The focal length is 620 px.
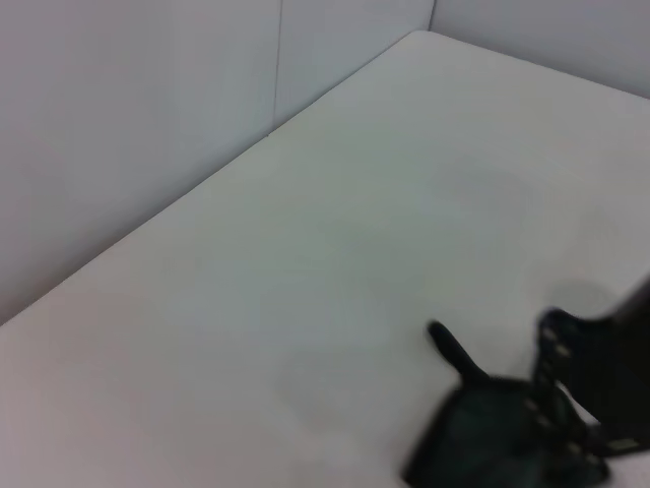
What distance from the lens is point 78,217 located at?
43.7 centimetres

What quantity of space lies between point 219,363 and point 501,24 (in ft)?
2.153

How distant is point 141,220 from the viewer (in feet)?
1.655

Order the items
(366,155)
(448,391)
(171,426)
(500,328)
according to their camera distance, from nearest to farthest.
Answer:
(171,426) → (448,391) → (500,328) → (366,155)

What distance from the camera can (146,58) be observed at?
16.62 inches

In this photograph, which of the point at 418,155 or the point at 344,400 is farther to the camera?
the point at 418,155

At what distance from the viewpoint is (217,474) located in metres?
0.345

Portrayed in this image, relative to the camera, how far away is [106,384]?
37.9 centimetres

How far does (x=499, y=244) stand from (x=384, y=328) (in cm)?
15.2

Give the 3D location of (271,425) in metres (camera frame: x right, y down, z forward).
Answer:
(-0.028, 0.107, 0.371)

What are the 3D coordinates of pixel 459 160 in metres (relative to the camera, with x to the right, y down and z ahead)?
(0.142, -0.087, 0.622)

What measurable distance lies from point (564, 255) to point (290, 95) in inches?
11.89

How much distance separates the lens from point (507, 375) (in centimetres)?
42.1

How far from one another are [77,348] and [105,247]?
0.106 metres

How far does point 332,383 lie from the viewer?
0.399 meters

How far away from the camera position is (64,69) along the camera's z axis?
36.7cm

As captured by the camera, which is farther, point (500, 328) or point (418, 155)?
point (418, 155)
